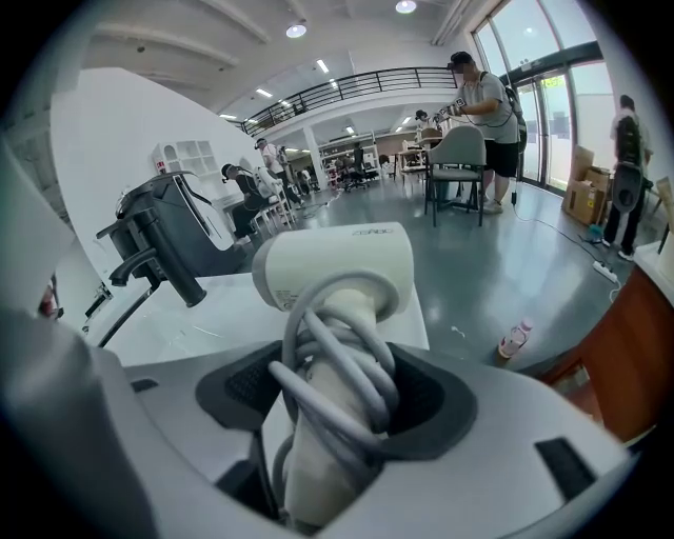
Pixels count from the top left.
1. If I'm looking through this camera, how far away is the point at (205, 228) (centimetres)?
I'd estimate 108.4cm.
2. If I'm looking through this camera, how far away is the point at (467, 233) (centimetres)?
I'd estimate 104.4cm.
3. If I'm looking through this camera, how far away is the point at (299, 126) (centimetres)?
I'd estimate 418.7cm.
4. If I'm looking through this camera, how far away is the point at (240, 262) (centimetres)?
I'd estimate 150.9cm.
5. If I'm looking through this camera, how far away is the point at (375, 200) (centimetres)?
I'd estimate 239.3cm.
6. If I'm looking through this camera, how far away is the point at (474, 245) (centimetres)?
I'd estimate 90.3cm.
